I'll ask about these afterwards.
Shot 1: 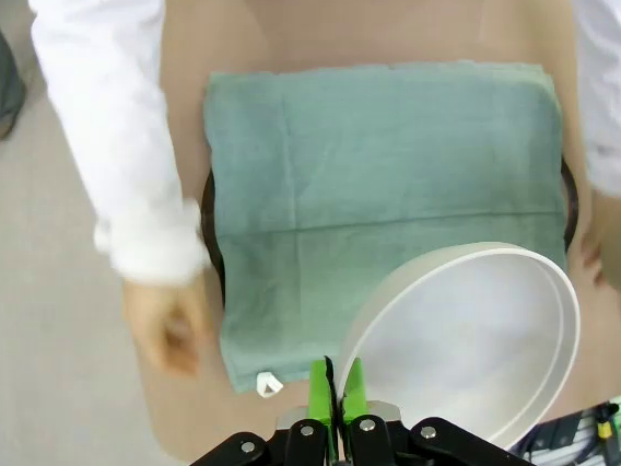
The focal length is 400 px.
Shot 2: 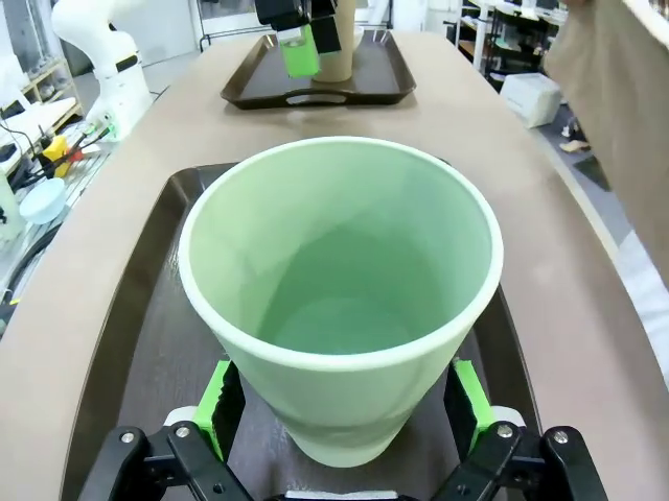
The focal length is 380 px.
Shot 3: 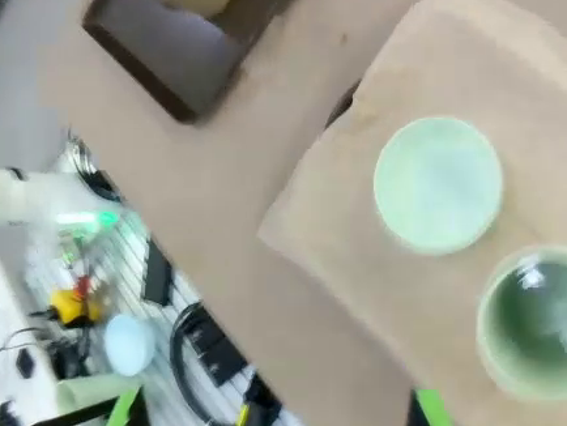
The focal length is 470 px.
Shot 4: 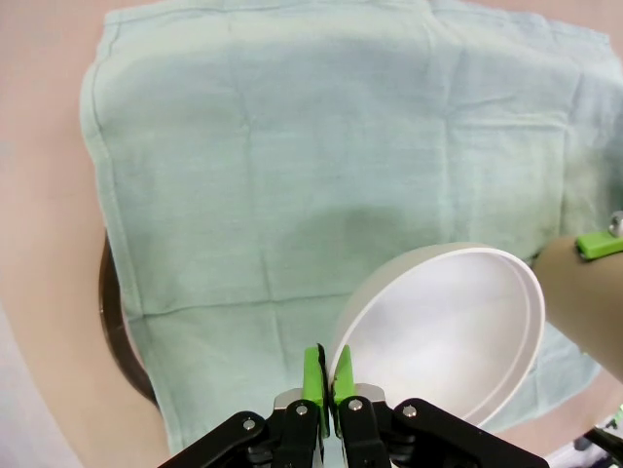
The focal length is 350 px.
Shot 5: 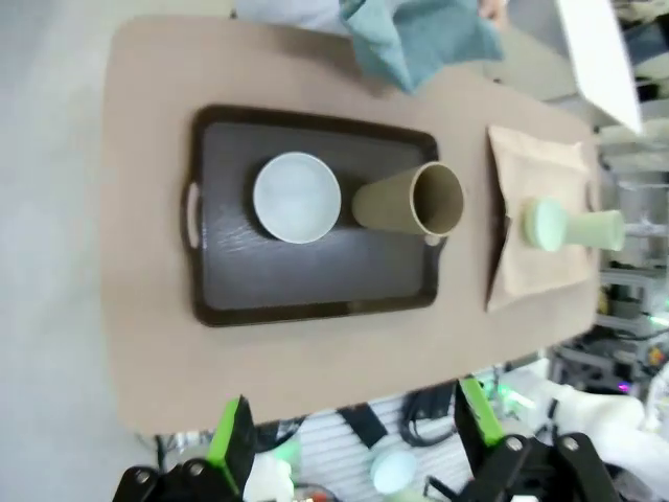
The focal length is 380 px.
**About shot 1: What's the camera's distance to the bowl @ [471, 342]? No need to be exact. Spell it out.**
Seventeen centimetres.

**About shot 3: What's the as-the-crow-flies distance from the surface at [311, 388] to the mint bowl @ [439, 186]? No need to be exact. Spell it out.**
Twenty-six centimetres.

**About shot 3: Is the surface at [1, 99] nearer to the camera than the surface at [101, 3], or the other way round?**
The surface at [101, 3].

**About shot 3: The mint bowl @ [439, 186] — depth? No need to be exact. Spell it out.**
Forty-one centimetres.

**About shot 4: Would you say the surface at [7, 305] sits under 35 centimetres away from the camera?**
Yes.

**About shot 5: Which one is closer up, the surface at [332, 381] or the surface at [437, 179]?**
The surface at [437, 179].

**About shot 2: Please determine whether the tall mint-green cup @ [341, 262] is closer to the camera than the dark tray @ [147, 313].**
Yes.

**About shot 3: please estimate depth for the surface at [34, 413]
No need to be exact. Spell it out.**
Ninety-five centimetres.

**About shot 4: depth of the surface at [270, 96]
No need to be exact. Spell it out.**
Eighteen centimetres.

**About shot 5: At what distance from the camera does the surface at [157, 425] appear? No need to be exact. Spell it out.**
Forty-six centimetres.

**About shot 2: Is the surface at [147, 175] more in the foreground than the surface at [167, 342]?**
No.

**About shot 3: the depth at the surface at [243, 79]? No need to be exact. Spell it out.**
Fifty-eight centimetres.

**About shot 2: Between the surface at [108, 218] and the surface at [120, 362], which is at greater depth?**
The surface at [108, 218].

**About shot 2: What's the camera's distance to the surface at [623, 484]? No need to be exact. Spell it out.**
Seventeen centimetres.

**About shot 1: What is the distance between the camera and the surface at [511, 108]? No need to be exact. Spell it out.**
Forty-three centimetres.

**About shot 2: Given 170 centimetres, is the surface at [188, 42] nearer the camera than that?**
No.

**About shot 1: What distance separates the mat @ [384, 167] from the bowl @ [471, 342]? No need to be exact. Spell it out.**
Twenty-eight centimetres.

